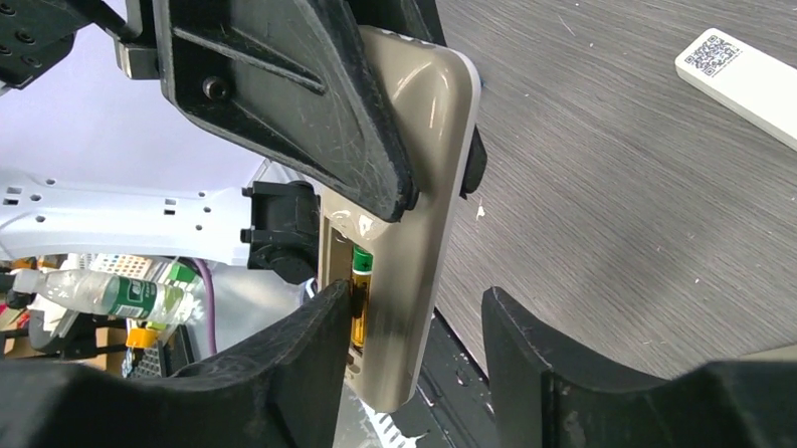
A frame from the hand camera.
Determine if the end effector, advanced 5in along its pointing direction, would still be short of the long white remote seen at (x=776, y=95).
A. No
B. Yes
B
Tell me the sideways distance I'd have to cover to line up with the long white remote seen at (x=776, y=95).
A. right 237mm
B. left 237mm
A
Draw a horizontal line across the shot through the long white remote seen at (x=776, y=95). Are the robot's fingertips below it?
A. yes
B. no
A
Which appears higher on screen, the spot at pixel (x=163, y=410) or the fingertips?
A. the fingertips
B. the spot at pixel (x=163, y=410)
A
